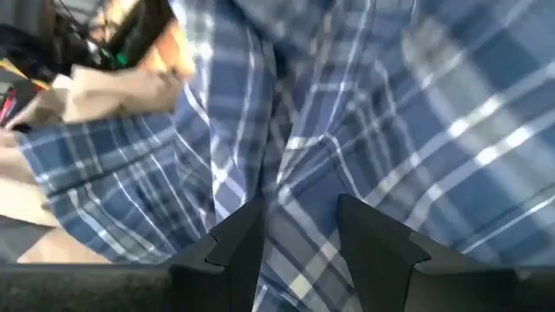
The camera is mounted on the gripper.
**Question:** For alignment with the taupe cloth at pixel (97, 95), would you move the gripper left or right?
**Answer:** The answer is left.

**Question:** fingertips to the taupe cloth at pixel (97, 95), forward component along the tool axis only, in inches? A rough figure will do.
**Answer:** Around 8 inches forward.

